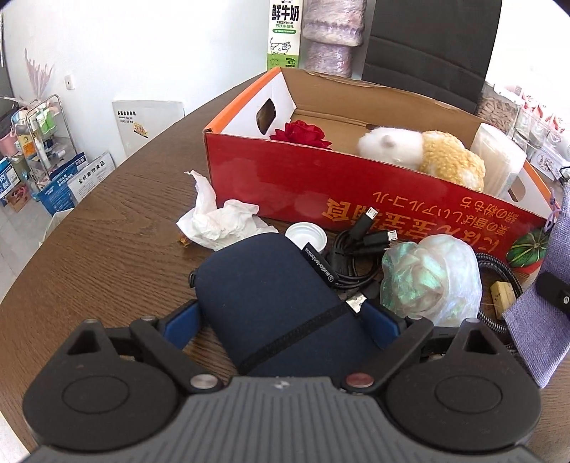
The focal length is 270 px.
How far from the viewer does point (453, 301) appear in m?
0.112

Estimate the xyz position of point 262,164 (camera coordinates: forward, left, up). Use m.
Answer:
(0.171, 0.013, 0.049)

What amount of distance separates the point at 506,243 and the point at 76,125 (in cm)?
175.3

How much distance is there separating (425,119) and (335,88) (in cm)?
13.5

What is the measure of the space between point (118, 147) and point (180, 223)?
49.24 inches

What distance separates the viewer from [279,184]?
0.589ft

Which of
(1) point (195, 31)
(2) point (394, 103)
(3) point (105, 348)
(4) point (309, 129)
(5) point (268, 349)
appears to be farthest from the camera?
(1) point (195, 31)

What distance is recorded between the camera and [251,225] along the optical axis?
19.2 centimetres

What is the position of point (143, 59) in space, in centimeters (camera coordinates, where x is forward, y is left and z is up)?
(70.0, 50.5, 64.6)

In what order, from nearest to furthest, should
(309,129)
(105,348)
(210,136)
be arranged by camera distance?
(105,348) → (210,136) → (309,129)

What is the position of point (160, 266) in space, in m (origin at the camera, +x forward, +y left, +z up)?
(0.177, 0.088, -0.021)

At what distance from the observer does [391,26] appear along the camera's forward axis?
0.366 metres

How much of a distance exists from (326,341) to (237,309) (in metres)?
0.047

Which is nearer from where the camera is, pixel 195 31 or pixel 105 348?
pixel 105 348

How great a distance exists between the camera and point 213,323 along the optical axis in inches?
5.25

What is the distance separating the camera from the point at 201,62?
668mm

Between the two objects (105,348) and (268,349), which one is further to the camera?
(268,349)

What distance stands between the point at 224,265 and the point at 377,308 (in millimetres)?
85

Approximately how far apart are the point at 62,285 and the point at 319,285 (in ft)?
0.651

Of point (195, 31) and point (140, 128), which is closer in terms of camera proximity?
point (195, 31)

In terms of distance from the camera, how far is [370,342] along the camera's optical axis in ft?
0.393

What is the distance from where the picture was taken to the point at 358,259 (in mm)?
184

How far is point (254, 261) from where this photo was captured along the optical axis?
147 millimetres
